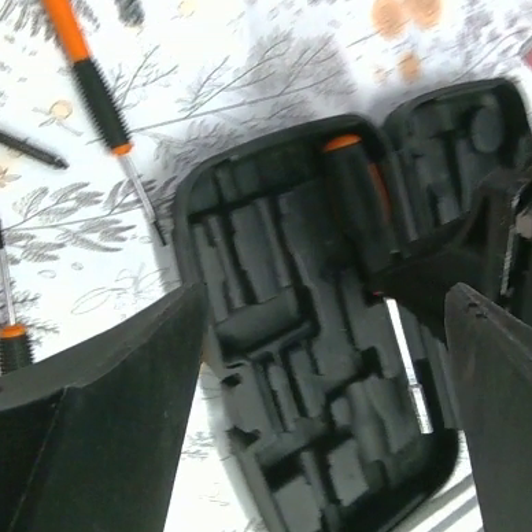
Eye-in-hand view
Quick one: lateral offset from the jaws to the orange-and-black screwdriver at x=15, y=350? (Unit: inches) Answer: 5 left
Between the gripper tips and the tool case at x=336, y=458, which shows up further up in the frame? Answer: the gripper tips
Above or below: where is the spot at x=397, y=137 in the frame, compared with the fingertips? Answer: above
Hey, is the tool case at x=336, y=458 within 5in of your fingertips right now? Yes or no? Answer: no
